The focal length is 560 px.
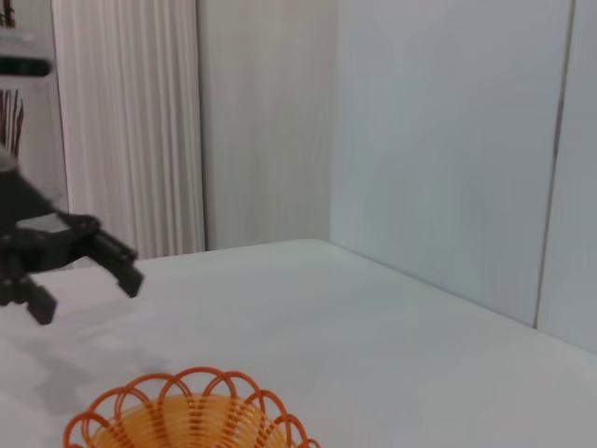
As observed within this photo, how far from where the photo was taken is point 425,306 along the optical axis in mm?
635

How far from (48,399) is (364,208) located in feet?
1.692

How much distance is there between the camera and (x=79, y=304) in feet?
2.099

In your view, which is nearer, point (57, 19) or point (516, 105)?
point (516, 105)

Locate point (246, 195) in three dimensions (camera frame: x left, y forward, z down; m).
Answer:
(0.148, 1.440, -0.076)

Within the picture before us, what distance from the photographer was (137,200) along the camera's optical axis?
172.5 cm

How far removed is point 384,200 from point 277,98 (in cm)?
52.2

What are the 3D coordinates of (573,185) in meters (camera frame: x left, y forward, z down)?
(-0.250, 0.532, -0.037)

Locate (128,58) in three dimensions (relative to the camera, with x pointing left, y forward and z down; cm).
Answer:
(49.5, 159.8, -46.8)

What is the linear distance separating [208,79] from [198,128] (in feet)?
0.569

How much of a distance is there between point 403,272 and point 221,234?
0.974 m

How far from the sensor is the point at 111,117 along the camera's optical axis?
162.7cm

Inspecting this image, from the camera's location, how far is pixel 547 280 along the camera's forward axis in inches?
22.22

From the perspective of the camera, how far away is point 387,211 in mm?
785

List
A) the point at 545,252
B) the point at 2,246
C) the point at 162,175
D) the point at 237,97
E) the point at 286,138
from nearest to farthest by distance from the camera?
the point at 2,246, the point at 545,252, the point at 286,138, the point at 237,97, the point at 162,175

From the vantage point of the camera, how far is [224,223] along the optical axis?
162.6 centimetres

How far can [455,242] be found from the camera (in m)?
0.673

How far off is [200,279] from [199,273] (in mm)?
29

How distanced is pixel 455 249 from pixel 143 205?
1263mm

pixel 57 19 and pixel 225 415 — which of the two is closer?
pixel 225 415

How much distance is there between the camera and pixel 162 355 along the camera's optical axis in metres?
0.511

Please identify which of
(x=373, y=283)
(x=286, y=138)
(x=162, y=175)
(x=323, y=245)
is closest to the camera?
(x=373, y=283)

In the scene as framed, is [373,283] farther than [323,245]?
No
